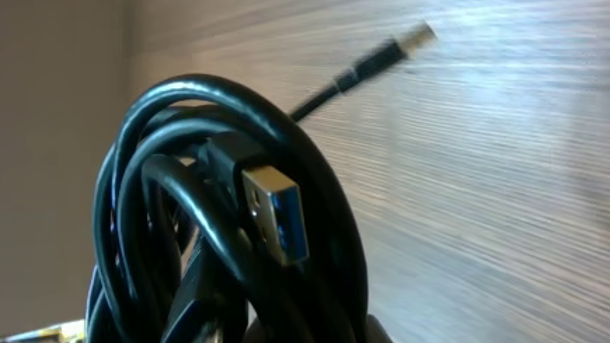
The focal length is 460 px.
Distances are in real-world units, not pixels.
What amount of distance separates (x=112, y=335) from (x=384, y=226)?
0.207 meters

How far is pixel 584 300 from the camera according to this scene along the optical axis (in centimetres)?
20.7

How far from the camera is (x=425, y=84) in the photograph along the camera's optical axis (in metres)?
0.273

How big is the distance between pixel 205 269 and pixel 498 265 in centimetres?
19.7

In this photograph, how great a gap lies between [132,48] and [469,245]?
697mm

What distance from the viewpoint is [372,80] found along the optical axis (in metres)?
0.309

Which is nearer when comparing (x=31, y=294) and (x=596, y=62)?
(x=596, y=62)

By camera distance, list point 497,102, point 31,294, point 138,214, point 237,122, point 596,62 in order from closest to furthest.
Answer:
point 237,122 < point 138,214 < point 596,62 < point 497,102 < point 31,294

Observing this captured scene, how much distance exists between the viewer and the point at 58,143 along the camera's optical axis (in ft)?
2.580

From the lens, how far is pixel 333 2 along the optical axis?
13.28 inches

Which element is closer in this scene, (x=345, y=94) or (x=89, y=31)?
(x=345, y=94)

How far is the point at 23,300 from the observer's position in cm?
82.1

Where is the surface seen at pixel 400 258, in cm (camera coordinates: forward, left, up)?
(30.4, -6.4, -5.8)

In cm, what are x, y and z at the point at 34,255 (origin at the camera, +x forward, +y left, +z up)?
(81.1, 47.3, -14.7)

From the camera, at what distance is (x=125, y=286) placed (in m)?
0.137

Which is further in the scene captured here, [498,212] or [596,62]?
[498,212]

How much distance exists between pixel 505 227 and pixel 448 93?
82 millimetres

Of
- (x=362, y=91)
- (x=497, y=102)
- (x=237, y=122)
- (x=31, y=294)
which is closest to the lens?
(x=237, y=122)

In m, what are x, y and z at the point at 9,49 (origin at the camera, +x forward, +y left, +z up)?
(0.719, 0.460, 0.190)

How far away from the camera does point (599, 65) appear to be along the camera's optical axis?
193 millimetres

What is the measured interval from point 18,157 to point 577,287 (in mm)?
818

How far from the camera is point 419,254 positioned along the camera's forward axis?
288 mm

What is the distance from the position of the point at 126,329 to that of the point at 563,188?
0.638 feet
